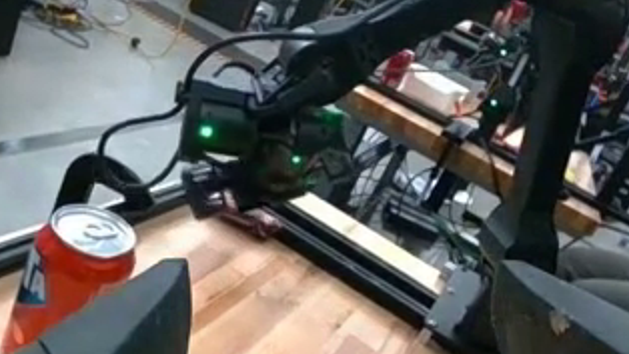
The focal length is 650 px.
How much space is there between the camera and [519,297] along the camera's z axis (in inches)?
3.78

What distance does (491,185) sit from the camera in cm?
172.9

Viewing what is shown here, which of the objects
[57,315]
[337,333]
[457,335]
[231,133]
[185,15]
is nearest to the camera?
[57,315]

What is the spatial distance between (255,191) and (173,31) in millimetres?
4681

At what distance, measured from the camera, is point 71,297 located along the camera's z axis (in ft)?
1.29

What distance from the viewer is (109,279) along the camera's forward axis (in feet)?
1.31

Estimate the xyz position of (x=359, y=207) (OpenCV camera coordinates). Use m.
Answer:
(0.194, 0.132, 2.868)

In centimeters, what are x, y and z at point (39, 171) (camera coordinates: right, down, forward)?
(-105.4, -2.3, 243.7)

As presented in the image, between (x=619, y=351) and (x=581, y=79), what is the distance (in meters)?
0.57

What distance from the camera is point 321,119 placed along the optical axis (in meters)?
0.58

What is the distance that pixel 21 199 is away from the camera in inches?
87.44

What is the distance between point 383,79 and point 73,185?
1432 millimetres

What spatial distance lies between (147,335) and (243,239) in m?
0.68

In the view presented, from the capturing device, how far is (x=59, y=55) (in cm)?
363.6

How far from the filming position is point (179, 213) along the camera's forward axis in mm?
746

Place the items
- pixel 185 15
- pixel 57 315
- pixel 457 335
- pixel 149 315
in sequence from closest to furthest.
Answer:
1. pixel 149 315
2. pixel 57 315
3. pixel 457 335
4. pixel 185 15

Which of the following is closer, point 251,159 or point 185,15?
point 251,159

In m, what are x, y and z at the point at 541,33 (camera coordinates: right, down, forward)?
(0.207, -0.132, 0.600)

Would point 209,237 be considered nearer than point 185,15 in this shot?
Yes

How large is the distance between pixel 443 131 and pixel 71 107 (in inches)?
79.82

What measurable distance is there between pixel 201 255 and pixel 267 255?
9.2cm

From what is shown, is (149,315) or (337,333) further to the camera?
(337,333)

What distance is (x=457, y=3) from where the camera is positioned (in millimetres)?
553
